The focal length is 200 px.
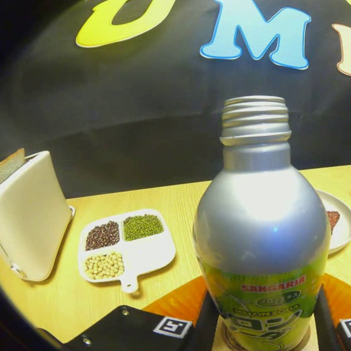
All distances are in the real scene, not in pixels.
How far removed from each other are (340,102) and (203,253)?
710mm

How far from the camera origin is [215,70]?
42.4 centimetres

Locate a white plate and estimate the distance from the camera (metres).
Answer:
(342, 225), 0.227 metres

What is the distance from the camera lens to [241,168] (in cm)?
7.7

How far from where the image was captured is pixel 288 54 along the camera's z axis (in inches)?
16.21

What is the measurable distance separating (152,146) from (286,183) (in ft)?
1.402

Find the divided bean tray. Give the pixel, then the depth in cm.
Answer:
(126,247), 26.7 cm

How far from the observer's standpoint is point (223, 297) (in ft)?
0.259

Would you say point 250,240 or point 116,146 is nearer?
point 250,240

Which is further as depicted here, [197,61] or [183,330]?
[197,61]

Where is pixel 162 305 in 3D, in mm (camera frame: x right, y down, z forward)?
(-17, 81, 95)

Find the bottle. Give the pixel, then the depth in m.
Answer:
(262, 222), 0.063 m

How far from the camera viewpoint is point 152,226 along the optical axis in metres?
0.312

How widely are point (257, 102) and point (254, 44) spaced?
50.2cm

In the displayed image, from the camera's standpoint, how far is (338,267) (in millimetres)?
165

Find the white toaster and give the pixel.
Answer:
(27,216)

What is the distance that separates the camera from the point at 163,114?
45.3cm

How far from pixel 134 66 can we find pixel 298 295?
0.513 meters

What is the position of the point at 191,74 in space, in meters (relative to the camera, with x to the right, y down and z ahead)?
(0.011, -0.263, 0.424)

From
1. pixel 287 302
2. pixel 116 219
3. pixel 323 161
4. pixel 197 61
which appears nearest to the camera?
pixel 287 302

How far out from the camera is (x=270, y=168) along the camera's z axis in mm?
72
